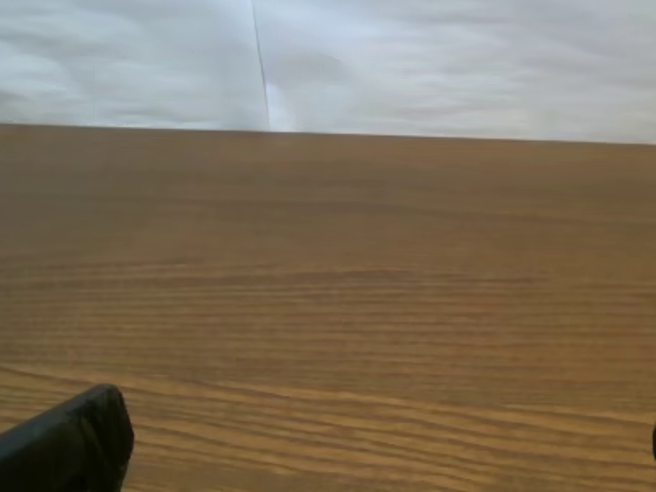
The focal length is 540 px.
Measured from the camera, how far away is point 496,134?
60.9 cm

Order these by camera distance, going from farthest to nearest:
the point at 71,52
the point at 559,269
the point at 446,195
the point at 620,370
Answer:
the point at 71,52 → the point at 446,195 → the point at 559,269 → the point at 620,370

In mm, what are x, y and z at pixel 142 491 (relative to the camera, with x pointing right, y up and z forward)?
(-90, -121, 278)

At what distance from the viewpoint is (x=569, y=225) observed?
1.493 feet

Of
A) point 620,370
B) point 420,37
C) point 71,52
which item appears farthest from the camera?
point 71,52

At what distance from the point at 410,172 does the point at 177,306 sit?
10.72 inches

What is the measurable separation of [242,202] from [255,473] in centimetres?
30.0

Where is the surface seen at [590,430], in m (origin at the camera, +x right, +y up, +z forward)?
(0.146, -0.102, 0.283)

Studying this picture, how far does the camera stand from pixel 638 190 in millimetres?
494

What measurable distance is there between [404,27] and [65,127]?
44.4cm

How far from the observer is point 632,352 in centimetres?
32.7

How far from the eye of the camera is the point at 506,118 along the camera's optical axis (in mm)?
595

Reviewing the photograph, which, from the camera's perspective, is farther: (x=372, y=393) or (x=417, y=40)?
(x=417, y=40)

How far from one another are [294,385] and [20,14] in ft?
1.891

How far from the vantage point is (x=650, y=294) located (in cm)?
37.1

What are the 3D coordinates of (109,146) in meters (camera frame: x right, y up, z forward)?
(-0.250, 0.116, 0.663)

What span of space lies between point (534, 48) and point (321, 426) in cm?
44.8

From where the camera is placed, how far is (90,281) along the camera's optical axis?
0.442 meters

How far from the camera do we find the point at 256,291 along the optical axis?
1.360 feet

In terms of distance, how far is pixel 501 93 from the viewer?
0.580 m

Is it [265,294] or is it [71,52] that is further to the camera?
[71,52]

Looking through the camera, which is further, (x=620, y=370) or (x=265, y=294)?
(x=265, y=294)

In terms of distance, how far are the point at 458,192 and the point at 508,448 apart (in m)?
0.288
